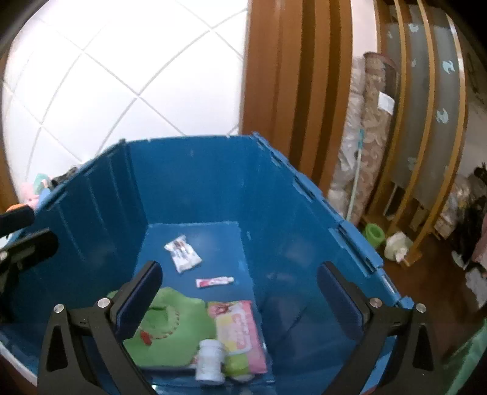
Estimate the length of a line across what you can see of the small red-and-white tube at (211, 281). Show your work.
True size ≈ 9.5 cm
Edges: (195, 283), (234, 280)
Size in pixels = √((234 - 195)² + (283 - 280)²) = 39 px
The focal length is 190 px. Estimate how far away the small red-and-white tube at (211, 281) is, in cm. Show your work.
Depth = focal length × true size / size in pixels = 190 × 9.5 / 39 = 46.3 cm
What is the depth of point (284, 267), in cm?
28.0
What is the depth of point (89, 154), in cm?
65.1
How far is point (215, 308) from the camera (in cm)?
33.7
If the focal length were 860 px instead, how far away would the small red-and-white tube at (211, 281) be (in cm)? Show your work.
Depth = focal length × true size / size in pixels = 860 × 9.5 / 39 = 209.5 cm
